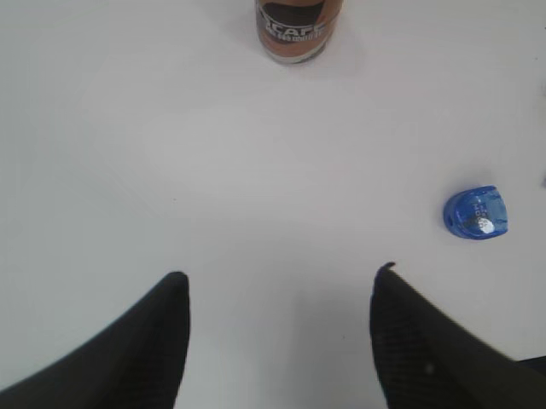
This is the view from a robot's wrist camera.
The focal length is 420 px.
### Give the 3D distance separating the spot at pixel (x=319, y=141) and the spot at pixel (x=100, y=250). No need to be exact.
roughly 19 cm

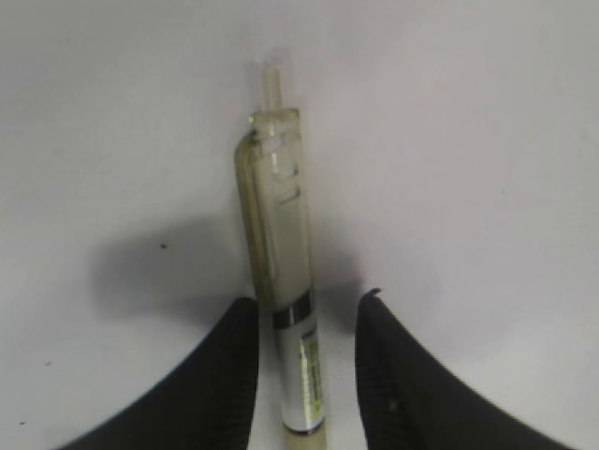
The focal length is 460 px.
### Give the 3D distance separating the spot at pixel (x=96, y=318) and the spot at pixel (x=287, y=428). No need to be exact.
roughly 6 cm

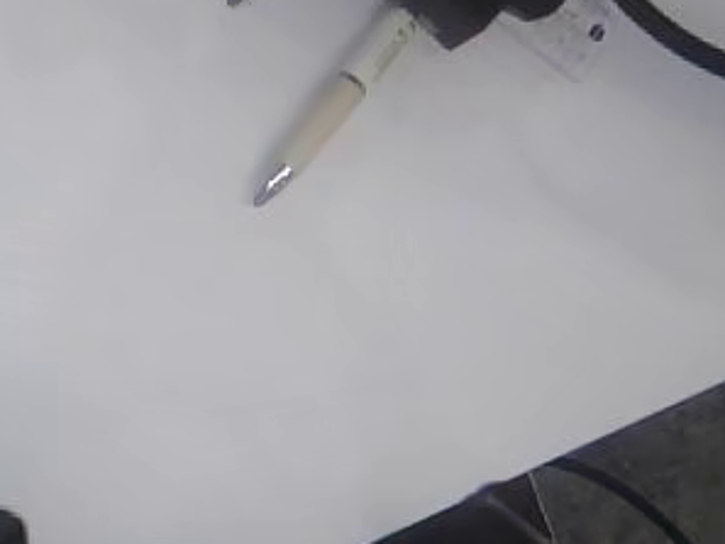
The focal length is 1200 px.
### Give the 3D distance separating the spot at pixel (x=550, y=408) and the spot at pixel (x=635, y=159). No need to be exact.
roughly 10 cm

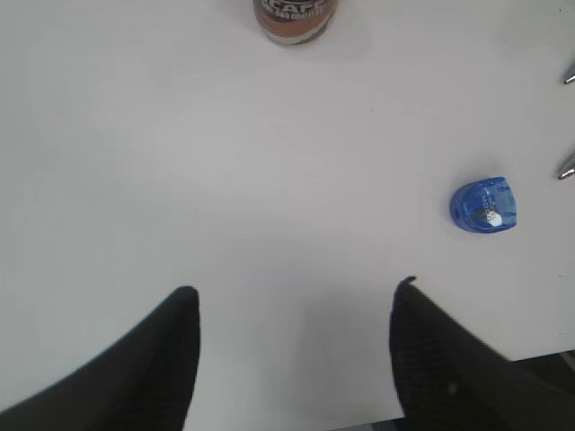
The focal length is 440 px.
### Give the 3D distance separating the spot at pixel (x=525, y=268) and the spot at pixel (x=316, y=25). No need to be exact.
roughly 22 cm

